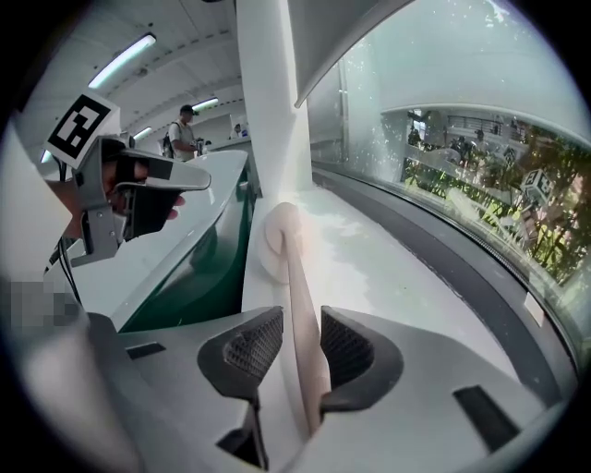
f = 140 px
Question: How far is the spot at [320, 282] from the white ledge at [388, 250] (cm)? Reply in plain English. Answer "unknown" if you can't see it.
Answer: Roughly 13.6 cm in a straight line.

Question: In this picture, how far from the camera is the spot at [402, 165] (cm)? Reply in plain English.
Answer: The camera is 56.4 cm from the spot at [402, 165].

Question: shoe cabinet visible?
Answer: No

